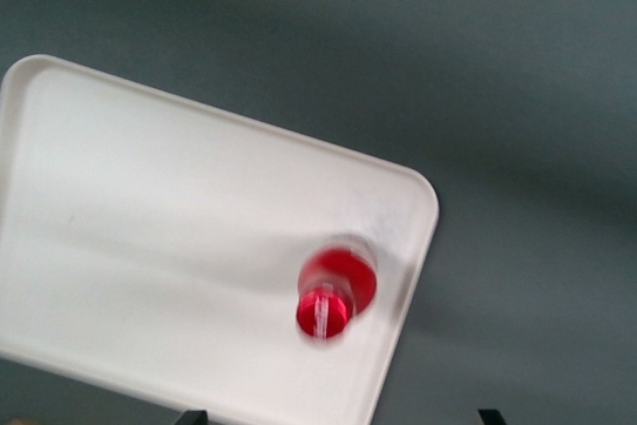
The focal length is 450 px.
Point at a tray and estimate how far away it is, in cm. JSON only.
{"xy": [139, 251], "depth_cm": 40.4}
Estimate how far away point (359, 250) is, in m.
0.403
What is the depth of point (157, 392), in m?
0.424
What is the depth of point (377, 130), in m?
0.388
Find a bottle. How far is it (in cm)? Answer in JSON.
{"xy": [331, 291], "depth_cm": 24.6}
